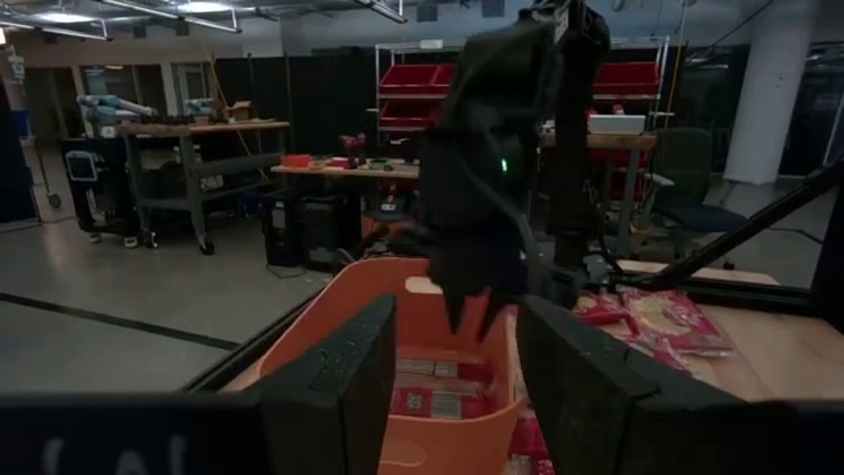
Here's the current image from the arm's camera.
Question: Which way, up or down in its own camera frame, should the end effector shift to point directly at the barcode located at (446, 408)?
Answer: down

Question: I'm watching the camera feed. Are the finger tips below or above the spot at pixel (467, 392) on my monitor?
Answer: above

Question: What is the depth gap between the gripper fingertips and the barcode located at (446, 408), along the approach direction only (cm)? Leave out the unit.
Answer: 24.0

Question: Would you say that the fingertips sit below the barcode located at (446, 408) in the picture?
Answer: no

